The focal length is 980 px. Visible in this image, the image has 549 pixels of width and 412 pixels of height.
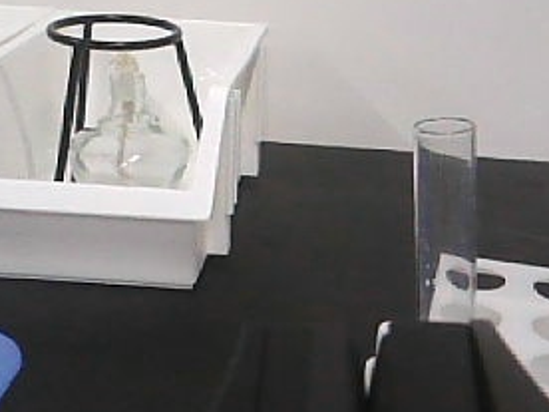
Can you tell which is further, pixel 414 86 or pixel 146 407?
pixel 414 86

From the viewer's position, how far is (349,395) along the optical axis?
9.7 cm

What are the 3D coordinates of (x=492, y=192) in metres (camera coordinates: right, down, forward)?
(0.162, -0.010, 0.729)

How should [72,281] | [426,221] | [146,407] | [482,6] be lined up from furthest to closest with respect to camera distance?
[482,6], [72,281], [146,407], [426,221]

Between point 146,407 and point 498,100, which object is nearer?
point 146,407

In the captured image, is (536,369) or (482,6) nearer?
(536,369)

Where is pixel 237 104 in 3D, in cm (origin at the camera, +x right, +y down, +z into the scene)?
(-2.2, -6.1, 59.9)

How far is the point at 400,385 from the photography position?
10.0 cm

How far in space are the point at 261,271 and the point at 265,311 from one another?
46 millimetres

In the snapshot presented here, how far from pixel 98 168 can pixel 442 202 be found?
0.345 m

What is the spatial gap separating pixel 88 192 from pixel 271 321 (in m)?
0.120

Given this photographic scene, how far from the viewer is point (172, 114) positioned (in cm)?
64.6

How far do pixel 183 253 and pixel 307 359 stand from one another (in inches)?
18.00

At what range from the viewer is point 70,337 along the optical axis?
1.718ft

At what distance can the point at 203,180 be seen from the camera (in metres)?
0.535

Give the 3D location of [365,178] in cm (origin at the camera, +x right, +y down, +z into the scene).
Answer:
(6.8, -2.0, 74.4)

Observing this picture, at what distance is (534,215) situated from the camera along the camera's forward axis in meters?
0.682

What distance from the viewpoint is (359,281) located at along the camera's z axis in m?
0.585

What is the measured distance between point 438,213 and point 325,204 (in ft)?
1.243

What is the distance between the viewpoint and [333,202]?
0.697 meters

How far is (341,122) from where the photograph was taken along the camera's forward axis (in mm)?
802

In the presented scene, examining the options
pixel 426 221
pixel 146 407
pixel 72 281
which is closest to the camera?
pixel 426 221

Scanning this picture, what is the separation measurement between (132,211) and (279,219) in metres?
0.156
